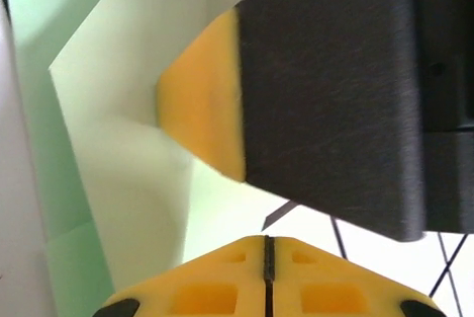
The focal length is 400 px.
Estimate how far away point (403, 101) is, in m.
0.066
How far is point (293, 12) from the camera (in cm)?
7.4
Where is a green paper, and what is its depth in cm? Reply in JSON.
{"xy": [74, 254], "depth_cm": 10.2}
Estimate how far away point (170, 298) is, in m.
0.066
